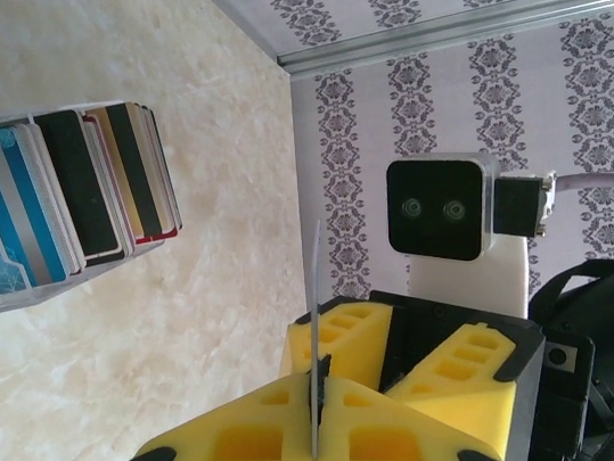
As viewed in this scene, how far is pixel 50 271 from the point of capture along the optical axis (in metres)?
0.248

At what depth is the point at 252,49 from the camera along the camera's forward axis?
2.166 feet

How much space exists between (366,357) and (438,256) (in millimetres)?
56

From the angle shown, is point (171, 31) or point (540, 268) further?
point (540, 268)

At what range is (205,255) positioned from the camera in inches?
19.39

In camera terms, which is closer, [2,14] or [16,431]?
[16,431]

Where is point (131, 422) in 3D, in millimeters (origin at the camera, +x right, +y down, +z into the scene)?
(-144, 158, 364)

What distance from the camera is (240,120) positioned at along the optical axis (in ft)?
1.985

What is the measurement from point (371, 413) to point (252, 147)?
0.584 meters

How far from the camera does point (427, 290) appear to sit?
7.67 inches

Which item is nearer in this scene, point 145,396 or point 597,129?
point 145,396

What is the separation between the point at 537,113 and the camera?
69.2 cm

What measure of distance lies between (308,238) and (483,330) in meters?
0.653

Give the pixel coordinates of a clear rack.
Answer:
(1, 303)

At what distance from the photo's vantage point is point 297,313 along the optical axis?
733 mm

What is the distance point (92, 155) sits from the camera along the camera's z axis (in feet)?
0.872

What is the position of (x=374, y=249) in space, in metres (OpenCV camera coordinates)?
(0.115, 0.033, 0.769)

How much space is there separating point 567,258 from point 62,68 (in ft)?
2.222
